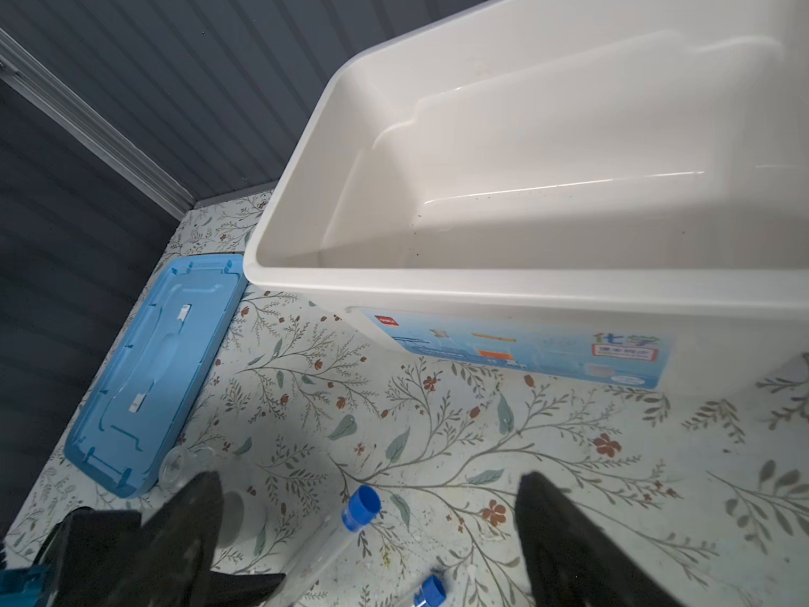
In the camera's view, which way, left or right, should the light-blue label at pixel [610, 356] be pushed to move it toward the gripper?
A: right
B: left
B
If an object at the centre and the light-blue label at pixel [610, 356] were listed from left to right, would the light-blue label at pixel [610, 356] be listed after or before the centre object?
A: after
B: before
A
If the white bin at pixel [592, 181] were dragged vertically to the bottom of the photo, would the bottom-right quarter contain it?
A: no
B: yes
B
